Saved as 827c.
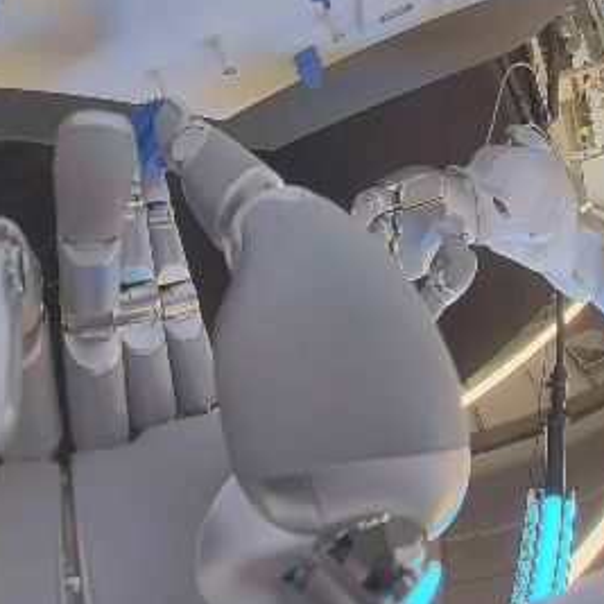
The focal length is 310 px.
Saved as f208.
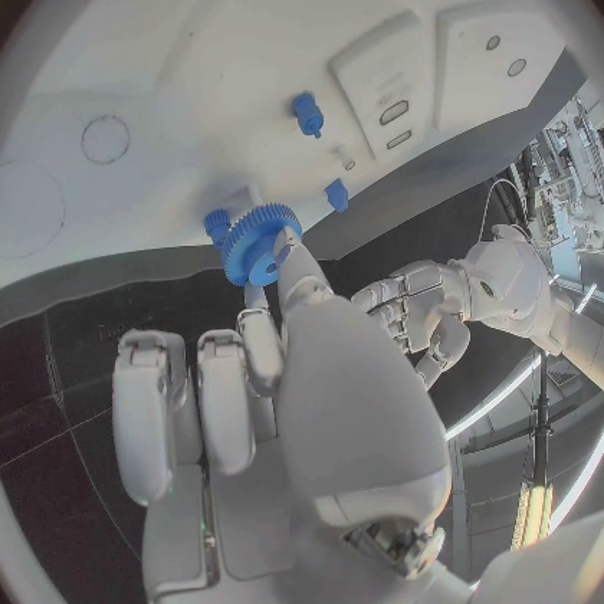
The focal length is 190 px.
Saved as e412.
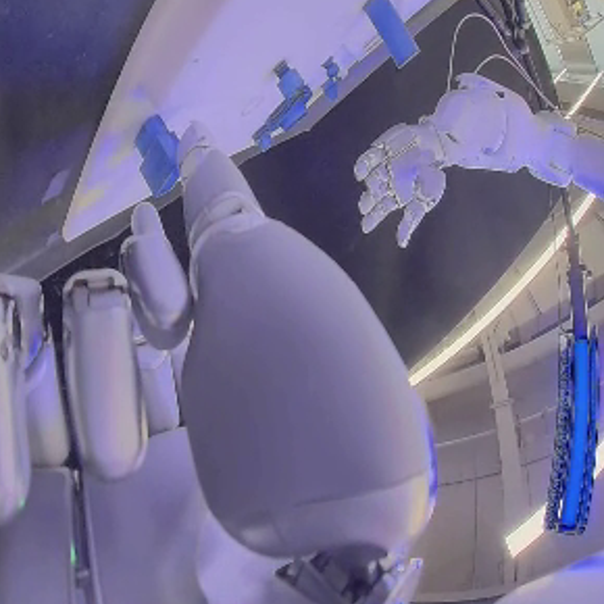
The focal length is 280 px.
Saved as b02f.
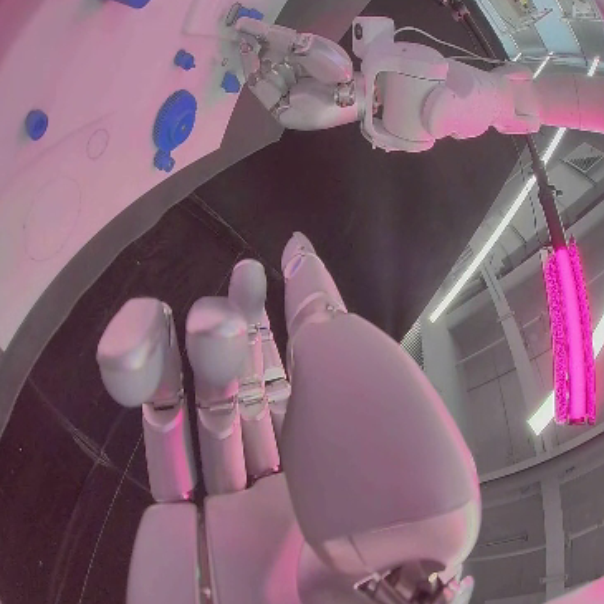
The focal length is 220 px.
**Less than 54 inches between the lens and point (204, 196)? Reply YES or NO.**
YES

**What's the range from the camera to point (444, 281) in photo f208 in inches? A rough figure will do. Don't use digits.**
six inches

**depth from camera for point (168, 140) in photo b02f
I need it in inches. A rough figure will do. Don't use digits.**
eight inches

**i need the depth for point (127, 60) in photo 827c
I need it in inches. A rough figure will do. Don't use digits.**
five inches

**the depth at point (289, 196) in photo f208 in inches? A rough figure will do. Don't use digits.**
seven inches

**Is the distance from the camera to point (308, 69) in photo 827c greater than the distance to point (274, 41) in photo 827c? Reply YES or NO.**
YES

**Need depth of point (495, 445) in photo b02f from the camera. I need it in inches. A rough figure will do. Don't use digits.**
sixty-four inches

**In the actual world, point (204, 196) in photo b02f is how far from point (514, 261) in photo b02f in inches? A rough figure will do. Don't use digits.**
one hundred forty-seven inches

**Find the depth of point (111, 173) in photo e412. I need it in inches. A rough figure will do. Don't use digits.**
five inches

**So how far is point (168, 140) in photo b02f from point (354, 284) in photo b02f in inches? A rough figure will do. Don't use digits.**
forty-four inches

